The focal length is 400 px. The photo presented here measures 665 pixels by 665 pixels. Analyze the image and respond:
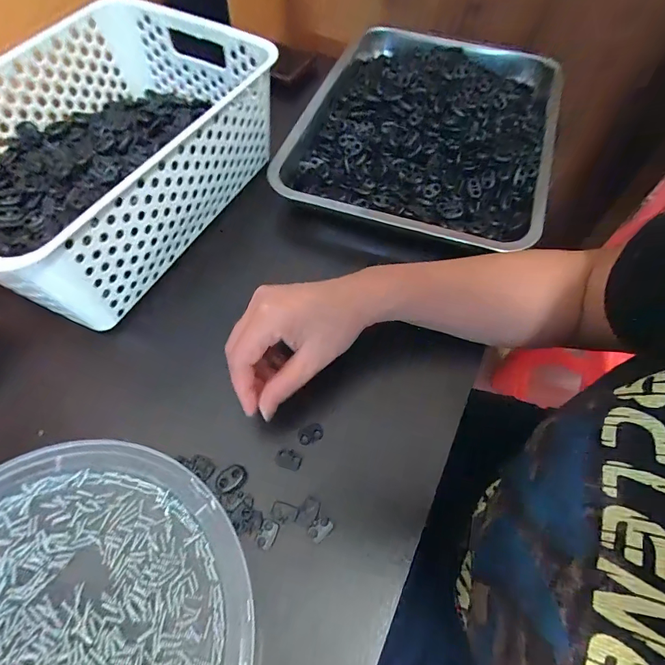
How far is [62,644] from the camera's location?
237 mm

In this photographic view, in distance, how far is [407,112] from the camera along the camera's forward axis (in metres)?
0.458

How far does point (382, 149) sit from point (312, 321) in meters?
0.274

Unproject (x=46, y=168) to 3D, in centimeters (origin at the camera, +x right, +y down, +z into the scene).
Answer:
(-26.5, -15.2, 36.9)

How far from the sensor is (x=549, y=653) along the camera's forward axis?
0.184 meters

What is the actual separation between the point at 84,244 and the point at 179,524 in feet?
0.667

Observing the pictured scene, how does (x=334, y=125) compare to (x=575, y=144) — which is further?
(x=575, y=144)

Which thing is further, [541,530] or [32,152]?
[32,152]

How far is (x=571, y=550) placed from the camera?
207 millimetres

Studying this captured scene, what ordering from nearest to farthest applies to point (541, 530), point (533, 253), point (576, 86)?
point (541, 530)
point (533, 253)
point (576, 86)

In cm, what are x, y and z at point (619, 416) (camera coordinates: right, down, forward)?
(15.5, 4.6, 21.6)

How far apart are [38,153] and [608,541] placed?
52.9cm

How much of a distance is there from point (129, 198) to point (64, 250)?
0.199ft

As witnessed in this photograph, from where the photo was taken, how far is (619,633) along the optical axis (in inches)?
6.96

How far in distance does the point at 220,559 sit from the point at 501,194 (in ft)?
1.376

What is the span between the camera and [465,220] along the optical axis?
400mm

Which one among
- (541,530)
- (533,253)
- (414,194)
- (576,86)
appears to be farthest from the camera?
(576,86)

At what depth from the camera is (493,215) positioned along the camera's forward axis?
1.330 feet

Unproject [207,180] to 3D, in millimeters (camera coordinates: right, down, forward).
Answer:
(-114, -139, 364)

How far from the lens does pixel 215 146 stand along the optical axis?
35.4 cm

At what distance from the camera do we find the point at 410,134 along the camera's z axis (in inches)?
17.64

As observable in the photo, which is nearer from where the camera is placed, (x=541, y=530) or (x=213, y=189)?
(x=541, y=530)

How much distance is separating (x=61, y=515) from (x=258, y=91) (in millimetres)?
382
